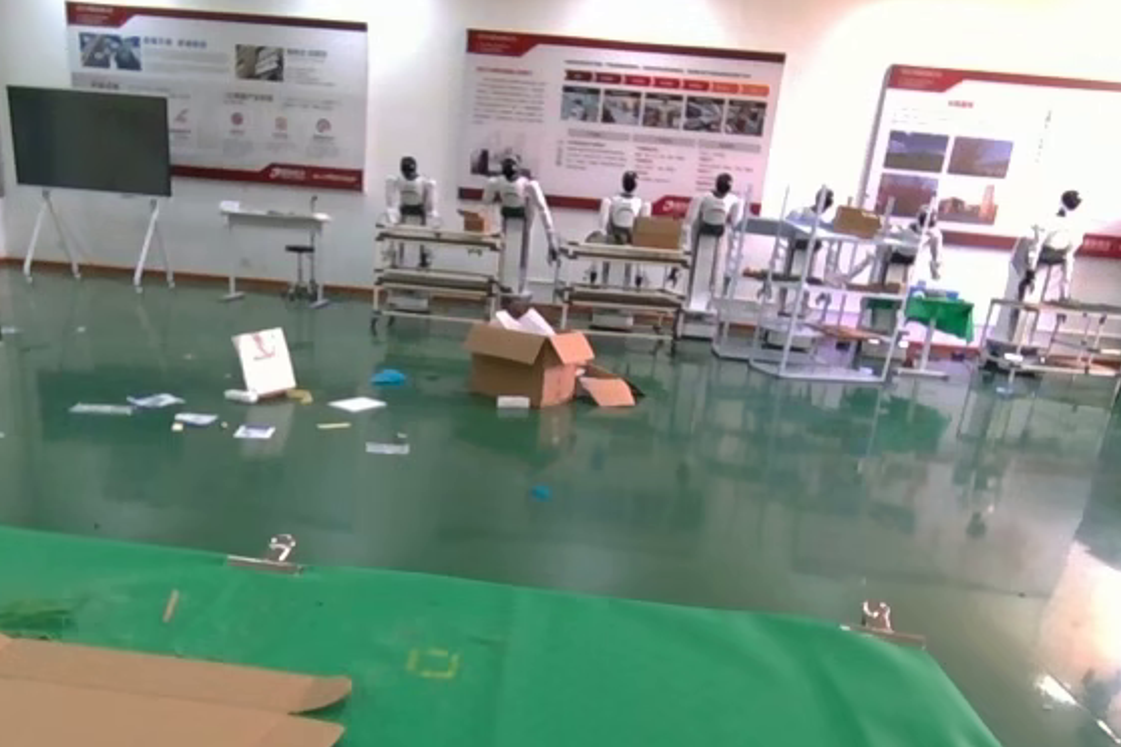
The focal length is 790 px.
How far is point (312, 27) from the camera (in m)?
5.470
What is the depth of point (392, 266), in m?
5.829
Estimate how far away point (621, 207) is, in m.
5.617
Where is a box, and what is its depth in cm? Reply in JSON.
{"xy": [515, 364], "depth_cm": 425.5}
